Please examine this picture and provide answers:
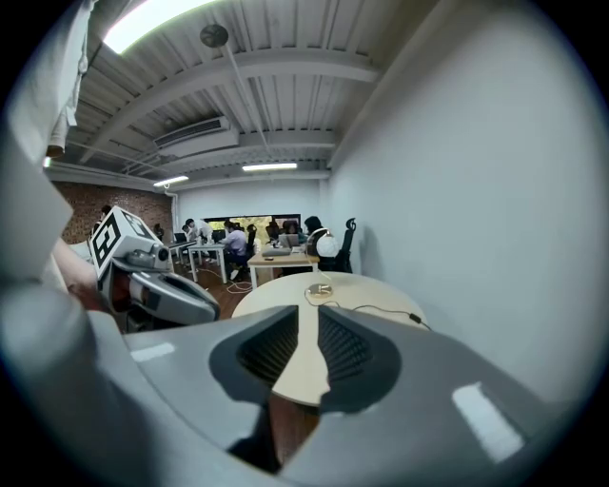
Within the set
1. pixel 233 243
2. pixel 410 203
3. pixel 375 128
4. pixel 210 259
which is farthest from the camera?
pixel 210 259

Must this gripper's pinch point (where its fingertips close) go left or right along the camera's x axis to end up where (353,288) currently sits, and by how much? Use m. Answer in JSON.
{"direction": "right", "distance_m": 0.327}

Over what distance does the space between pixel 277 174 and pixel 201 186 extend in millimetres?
2457

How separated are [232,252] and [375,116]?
10.015 feet

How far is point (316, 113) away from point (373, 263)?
2.44 metres

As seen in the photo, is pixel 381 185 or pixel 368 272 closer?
pixel 381 185

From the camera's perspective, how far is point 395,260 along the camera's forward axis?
1219 mm

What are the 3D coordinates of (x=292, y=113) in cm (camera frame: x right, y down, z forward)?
(-17.6, -197.7, 190.3)

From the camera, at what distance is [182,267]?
307.7 centimetres

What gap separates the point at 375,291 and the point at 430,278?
1.501ft

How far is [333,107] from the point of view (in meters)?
1.74

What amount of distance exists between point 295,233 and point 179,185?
3866mm

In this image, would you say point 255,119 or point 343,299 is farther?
point 255,119

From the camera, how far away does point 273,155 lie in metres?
3.29

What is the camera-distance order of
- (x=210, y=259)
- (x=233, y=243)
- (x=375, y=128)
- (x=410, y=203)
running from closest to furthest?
(x=410, y=203) < (x=375, y=128) < (x=233, y=243) < (x=210, y=259)

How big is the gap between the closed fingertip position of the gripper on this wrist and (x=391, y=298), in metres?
0.83

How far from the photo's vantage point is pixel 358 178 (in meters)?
1.97

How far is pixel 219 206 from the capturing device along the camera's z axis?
152.39 inches

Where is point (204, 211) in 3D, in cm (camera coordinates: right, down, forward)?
(-303.7, -73.9, 384.8)

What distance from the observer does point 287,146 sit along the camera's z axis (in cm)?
246.1

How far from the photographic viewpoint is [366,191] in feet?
5.73

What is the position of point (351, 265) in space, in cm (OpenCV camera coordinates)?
(81.6, 51.1, 233.9)

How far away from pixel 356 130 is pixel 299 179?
90.81 inches

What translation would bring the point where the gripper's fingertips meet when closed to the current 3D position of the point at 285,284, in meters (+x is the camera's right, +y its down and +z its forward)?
(-0.114, 0.285, 0.848)

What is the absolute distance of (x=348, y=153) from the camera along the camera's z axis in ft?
7.32

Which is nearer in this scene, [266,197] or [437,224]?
[437,224]

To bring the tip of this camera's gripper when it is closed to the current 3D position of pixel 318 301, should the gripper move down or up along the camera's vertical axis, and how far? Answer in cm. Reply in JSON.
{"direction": "down", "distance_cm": 30.4}
